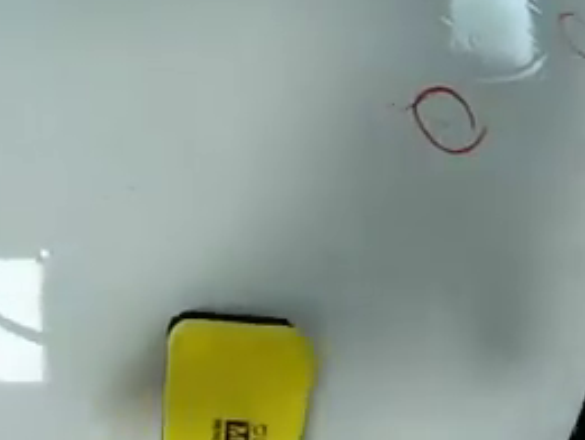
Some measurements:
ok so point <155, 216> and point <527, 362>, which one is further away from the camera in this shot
Point <527, 362>.
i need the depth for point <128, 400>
6.4 inches.
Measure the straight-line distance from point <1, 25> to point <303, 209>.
5.7 inches.
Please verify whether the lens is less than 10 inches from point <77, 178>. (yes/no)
Yes.
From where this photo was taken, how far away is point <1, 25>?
6.0 inches.
